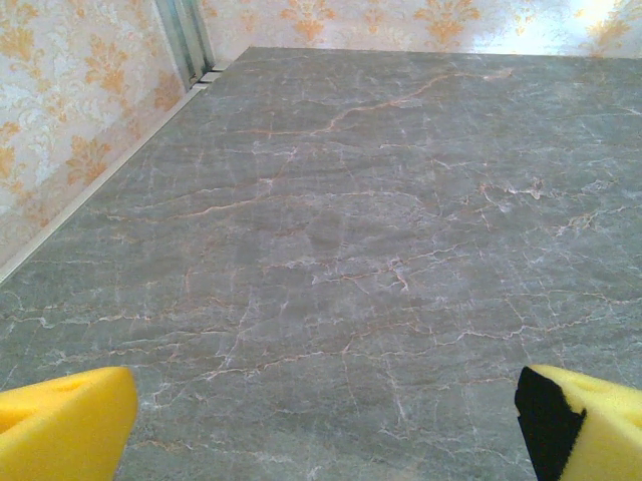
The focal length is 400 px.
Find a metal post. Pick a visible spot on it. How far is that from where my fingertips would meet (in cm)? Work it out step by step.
Where the fingertips would meet: pixel (321, 387), depth ≈ 9.4 cm
Metal post: pixel (186, 41), depth ≈ 45.5 cm
Forward = object depth - fingertip depth = 45.5 - 9.4 = 36.1 cm
Right of the fingertips ≈ -15.2 cm
Down from the fingertips ≈ -26.7 cm
Total distance = sqrt(forward^2 + right^2 + down^2) = sqrt(36.1^2 + (-15.2)^2 + (-26.7)^2) = 47.4 cm
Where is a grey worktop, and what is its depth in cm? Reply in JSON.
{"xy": [381, 221], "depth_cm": 24.2}
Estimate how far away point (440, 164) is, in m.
0.276
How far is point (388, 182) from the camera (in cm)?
26.7
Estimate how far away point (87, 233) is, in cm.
26.0
